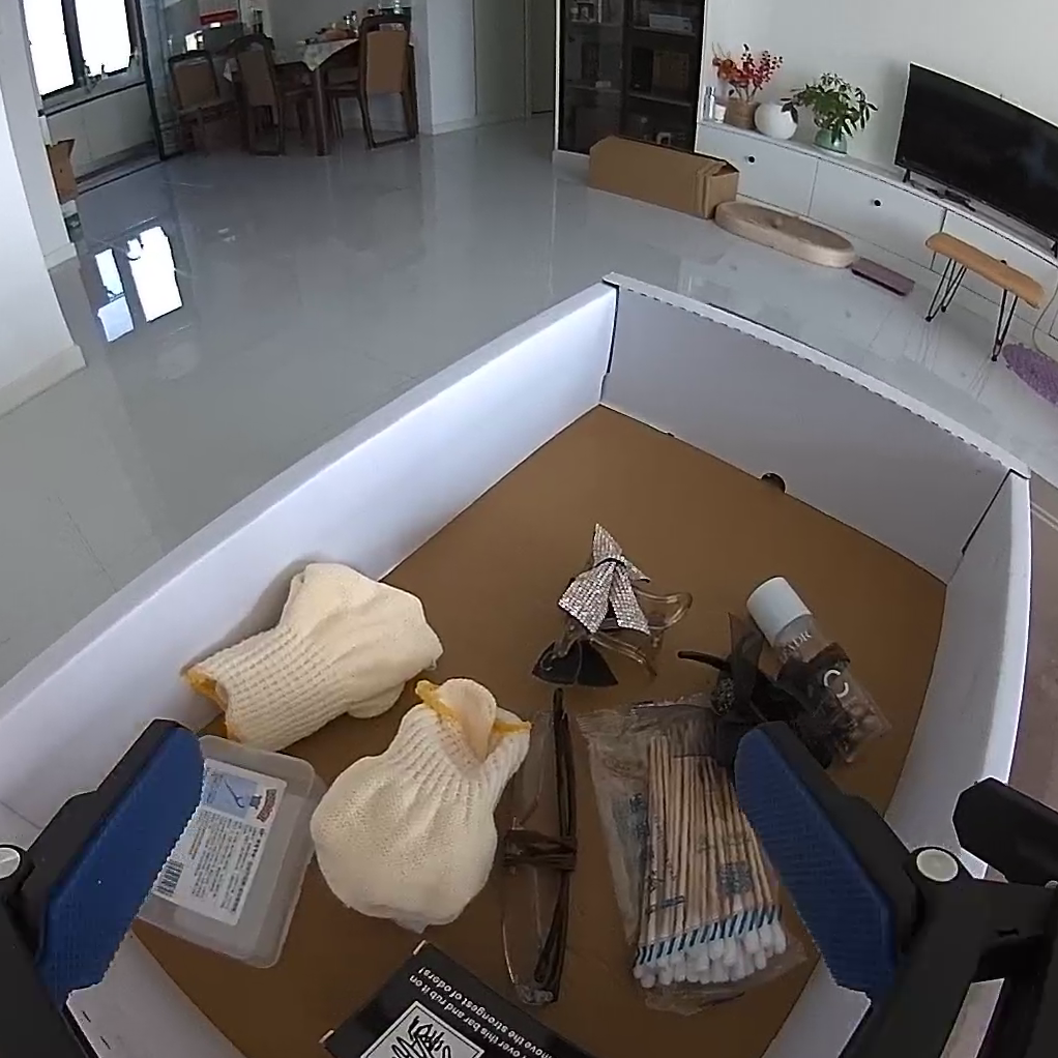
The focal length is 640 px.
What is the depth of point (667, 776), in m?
0.25
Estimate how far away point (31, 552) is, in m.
1.12
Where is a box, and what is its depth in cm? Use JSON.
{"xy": [673, 178], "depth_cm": 228.5}
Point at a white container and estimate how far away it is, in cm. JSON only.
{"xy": [230, 884], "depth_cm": 20.6}
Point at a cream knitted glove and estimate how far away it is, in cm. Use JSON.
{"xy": [351, 637], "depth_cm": 25.4}
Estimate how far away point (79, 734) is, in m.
0.21
